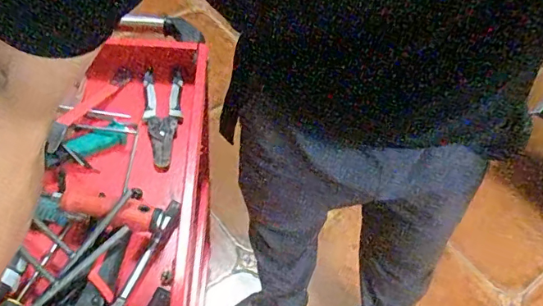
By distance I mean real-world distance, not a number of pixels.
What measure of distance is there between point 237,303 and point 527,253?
0.784 m

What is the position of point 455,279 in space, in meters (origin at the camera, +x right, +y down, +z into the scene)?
(0.471, 0.326, 1.247)

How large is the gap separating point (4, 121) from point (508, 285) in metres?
1.281

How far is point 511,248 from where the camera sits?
131.0 cm

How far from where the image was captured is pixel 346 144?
0.623 meters

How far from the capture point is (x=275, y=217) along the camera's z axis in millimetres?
763

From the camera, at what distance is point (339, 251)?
1212 mm

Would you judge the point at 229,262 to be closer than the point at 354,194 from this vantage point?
No

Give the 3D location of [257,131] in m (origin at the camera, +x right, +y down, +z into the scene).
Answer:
(-0.019, -0.028, 0.649)

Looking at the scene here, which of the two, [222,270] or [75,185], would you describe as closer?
[75,185]

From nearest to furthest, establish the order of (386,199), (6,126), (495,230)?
(6,126)
(386,199)
(495,230)

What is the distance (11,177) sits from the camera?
1.062 ft

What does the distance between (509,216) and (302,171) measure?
94.4cm

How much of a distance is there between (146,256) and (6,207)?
0.733 feet

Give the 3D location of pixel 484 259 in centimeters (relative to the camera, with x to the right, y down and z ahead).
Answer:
(56.2, 28.4, 129.3)

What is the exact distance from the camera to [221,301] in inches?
46.08

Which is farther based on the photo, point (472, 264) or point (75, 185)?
point (472, 264)

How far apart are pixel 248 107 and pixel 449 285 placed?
869mm

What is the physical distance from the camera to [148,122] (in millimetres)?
648

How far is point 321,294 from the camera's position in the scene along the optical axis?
3.834 ft

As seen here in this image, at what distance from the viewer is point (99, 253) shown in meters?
0.495

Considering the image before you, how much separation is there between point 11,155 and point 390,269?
0.758 m

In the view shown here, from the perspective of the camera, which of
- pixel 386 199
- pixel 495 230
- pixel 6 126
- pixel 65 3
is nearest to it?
pixel 6 126
